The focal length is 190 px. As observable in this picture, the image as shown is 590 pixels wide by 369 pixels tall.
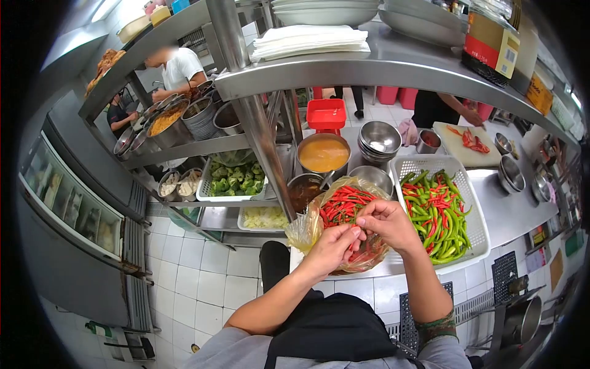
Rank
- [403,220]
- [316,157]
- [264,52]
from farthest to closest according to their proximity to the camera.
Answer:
[316,157] → [403,220] → [264,52]

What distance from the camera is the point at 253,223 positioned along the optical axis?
0.939m

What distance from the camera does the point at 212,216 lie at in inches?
40.58

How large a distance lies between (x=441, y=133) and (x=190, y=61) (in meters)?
1.432

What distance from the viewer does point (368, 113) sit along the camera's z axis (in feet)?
7.102

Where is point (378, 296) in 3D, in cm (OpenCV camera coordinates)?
(53.3, 81.7, 115.8)

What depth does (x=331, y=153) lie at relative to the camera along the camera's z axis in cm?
69.8

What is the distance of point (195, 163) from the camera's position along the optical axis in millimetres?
868

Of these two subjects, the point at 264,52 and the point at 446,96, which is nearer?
the point at 264,52

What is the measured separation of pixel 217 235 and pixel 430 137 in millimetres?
1432

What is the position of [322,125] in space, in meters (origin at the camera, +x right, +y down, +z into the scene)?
(0.058, -0.231, 0.689)

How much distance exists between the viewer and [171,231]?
151.8cm

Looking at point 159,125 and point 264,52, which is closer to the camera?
point 264,52

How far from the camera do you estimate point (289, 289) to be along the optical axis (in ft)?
1.007

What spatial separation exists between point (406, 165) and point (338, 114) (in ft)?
1.223

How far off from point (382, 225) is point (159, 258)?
203.9 cm

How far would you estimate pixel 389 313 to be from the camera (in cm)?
111.7

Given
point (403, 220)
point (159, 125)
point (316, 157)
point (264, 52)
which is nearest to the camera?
point (264, 52)

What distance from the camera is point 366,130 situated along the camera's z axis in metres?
0.701

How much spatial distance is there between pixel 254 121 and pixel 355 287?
1.309m

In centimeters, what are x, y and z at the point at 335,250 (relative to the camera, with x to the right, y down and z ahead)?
(4.8, 10.7, 30.4)

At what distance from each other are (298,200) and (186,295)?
4.978ft
